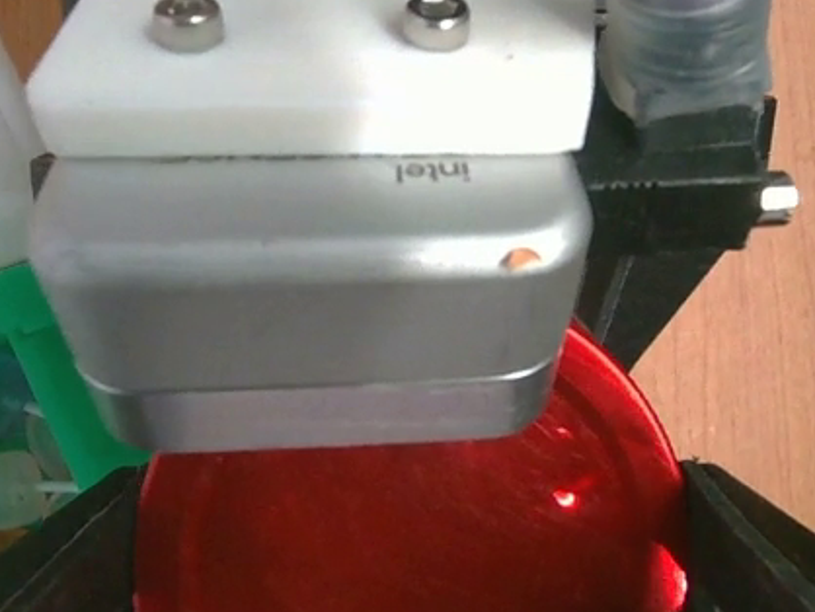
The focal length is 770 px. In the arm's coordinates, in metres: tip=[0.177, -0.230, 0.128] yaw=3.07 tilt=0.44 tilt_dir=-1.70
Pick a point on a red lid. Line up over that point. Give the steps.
Red lid: at (488, 572)
Spot straight below the gripper: (419, 514)
Offset right in the picture ≈ 0.007 m
Offset up in the picture ≈ -0.002 m
Picture right, in the arm's axes = (cos(yaw), sin(yaw)) = (cos(3.07), sin(3.07)) = (-0.997, 0.072)
Picture up, in the arm's axes = (-sin(yaw), cos(yaw)) = (-0.072, -0.997)
Move = offset right * picture right + offset up * picture up = 0.007 * (-0.997, 0.072) + (-0.002) * (-0.072, -0.997) = (-0.007, 0.002) m
Target = tip + move = (0.177, -0.230) + (-0.007, 0.002) = (0.170, -0.228) m
Distance to move = sqrt((-0.007)^2 + 0.002^2) = 0.007 m
Lined up before moving (within 0.02 m)? 0.007 < 0.02, so yes
